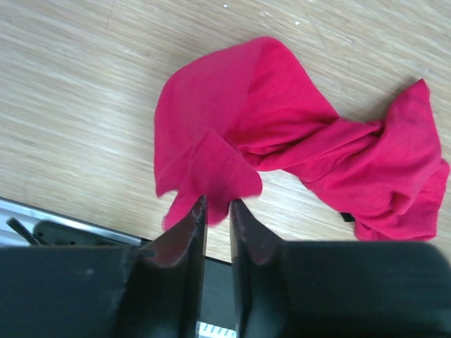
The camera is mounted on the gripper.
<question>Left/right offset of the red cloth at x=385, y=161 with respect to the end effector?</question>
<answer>18.5 cm right</answer>
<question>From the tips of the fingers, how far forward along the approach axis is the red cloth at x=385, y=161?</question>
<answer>~12.4 cm</answer>
